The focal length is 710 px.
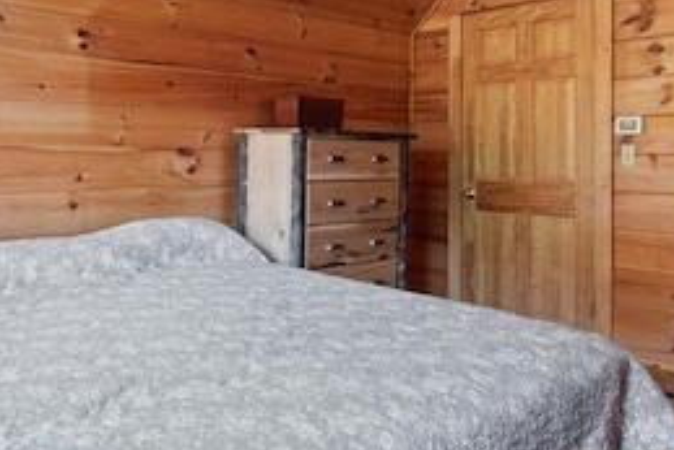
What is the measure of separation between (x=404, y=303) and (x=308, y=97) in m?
1.53

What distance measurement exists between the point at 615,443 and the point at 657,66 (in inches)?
89.3

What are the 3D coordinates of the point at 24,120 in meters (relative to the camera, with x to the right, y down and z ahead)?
(-1.26, -0.42, 2.67)

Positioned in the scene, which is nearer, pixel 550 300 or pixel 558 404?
pixel 558 404

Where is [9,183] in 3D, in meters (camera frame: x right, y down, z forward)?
(-1.30, -0.17, 2.65)

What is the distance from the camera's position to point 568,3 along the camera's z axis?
12.4ft

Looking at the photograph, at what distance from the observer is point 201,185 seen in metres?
3.35

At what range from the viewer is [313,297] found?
7.35 feet

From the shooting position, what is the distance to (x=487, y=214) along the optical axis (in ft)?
13.8

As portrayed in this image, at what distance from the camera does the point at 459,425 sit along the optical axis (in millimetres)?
1383

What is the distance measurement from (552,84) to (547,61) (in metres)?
0.13

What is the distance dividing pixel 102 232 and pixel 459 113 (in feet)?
7.62

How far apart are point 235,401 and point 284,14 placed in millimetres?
2627

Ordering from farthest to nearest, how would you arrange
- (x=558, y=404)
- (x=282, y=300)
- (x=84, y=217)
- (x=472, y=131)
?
(x=472, y=131) > (x=84, y=217) > (x=282, y=300) > (x=558, y=404)

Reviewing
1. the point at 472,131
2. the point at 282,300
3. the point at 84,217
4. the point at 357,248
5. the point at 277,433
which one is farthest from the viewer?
the point at 472,131

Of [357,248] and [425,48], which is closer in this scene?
[357,248]

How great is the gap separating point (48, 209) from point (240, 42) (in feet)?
4.15

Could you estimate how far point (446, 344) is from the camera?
1765 mm

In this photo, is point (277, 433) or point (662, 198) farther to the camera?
point (662, 198)

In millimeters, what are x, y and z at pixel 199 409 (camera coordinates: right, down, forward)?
(-257, 328, 1293)

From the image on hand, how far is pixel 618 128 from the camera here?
3684mm

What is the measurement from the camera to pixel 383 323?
1.94m

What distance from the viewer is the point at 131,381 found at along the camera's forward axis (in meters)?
1.42
